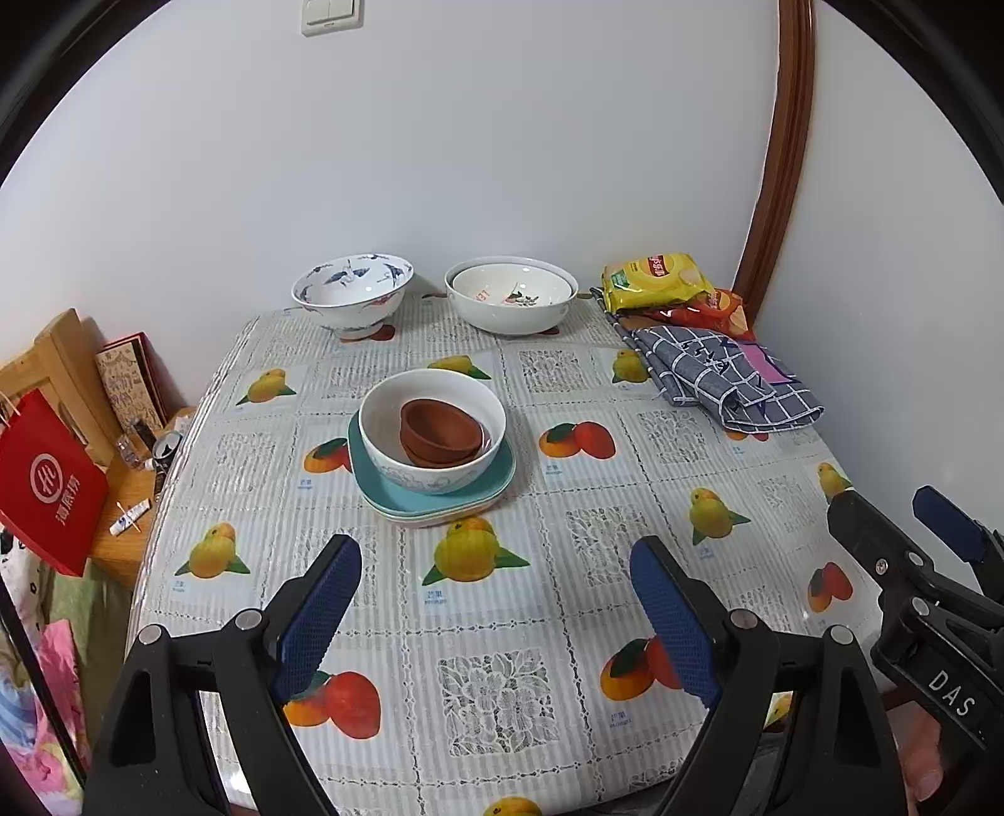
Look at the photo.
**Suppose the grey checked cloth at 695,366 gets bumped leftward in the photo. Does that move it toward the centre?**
yes

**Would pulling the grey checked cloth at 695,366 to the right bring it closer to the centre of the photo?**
no

